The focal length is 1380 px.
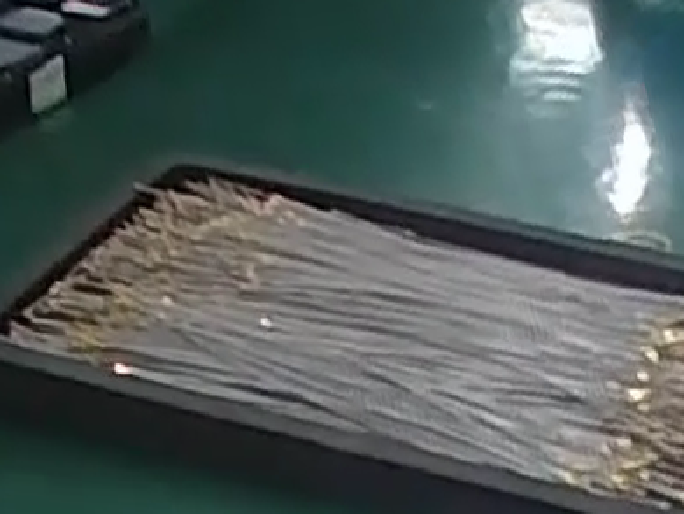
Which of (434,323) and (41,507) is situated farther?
(434,323)

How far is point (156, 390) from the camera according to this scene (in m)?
0.42

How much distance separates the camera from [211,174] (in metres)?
0.54

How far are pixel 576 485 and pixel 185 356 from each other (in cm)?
12.8

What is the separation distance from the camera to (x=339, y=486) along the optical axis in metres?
0.39

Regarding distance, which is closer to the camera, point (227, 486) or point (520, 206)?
point (227, 486)

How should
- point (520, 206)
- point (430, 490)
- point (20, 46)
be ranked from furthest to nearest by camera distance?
point (520, 206) → point (20, 46) → point (430, 490)

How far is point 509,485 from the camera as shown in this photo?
38.1 cm

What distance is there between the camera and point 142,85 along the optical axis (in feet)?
2.21

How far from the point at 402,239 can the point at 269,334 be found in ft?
0.25

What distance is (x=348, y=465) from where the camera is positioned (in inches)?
15.32

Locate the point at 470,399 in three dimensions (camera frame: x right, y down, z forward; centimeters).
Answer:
(3.9, 4.3, 41.5)

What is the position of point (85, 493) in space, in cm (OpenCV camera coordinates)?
(-7.4, 6.8, 39.9)

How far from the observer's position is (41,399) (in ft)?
1.38

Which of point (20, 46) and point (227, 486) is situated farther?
point (20, 46)

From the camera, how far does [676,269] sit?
490mm

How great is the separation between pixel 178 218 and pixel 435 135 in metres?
0.63

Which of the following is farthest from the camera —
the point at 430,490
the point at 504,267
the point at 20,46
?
the point at 20,46

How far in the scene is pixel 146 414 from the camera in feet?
1.34

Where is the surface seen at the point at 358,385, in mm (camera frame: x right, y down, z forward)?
(5, 39, 418)

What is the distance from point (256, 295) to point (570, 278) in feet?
0.36

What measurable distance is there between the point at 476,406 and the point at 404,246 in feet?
0.32
